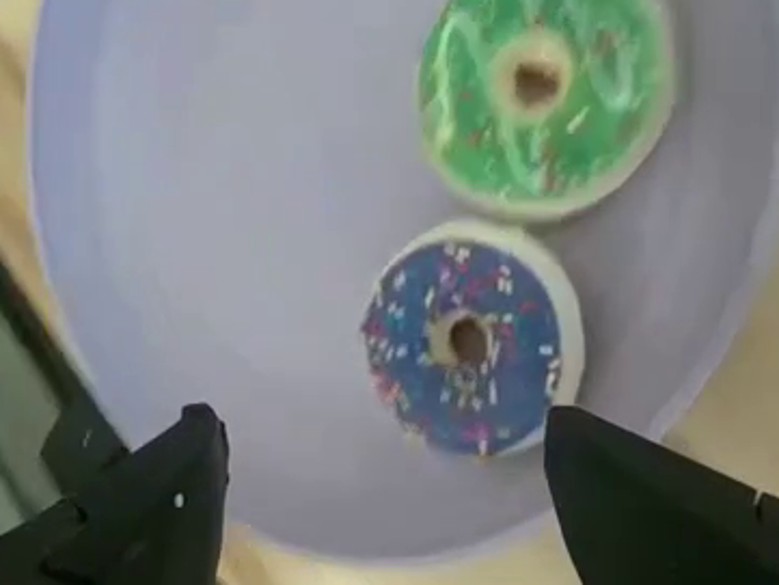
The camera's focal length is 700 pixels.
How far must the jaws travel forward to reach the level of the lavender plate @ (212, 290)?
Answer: About 9.0 cm.
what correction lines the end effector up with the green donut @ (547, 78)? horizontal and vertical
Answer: Shift 3.2 cm to the right and 5.1 cm up.
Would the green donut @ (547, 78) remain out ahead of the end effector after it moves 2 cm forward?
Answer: yes
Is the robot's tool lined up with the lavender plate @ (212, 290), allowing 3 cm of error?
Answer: no
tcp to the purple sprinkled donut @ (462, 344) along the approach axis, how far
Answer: Around 4.0 cm to go.
